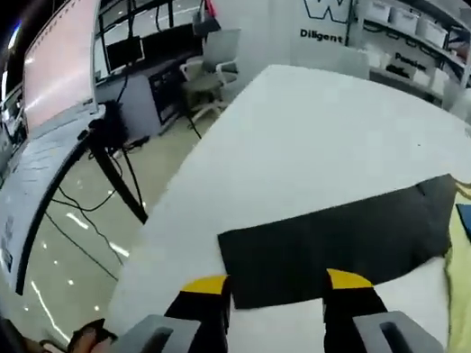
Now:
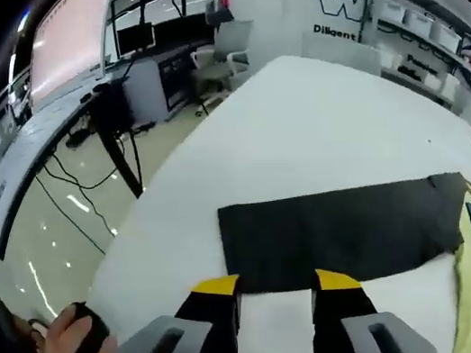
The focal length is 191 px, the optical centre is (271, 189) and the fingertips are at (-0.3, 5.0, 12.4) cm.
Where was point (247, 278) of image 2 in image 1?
[247, 295]
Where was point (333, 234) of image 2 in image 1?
[328, 249]
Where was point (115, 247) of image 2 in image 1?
[128, 273]
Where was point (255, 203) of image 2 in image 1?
[252, 227]
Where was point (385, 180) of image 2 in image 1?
[377, 192]
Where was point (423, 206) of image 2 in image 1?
[413, 214]
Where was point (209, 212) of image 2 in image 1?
[210, 237]
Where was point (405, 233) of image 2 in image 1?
[396, 242]
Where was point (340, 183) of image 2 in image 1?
[334, 199]
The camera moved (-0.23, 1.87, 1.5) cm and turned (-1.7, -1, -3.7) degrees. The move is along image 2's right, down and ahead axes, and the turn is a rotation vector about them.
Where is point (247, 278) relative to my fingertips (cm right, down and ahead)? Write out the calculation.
Same point in image 1: (247, 295)
Lens distortion: too large to triangulate
Depth ≈ 14.8 cm
Right of the camera ≈ -2.0 cm
Down from the camera ≈ 7.5 cm
From the fingertips = (right, down, depth) − fingertips = (-2.0, 7.5, 14.8) − (-0.3, 5.0, 12.4) = (-1.7, 2.5, 2.4) cm
Would closing now pinch that exact spot? no
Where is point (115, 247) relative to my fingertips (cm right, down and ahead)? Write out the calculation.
Same point in image 1: (128, 273)
Lens distortion: too large to triangulate
Depth ≈ 14.9 cm
Right of the camera ≈ -16.9 cm
Down from the camera ≈ 6.3 cm
From the fingertips = (right, down, depth) − fingertips = (-16.9, 6.3, 14.9) − (-0.3, 5.0, 12.4) = (-16.6, 1.3, 2.5) cm
Would closing now pinch that exact spot? no
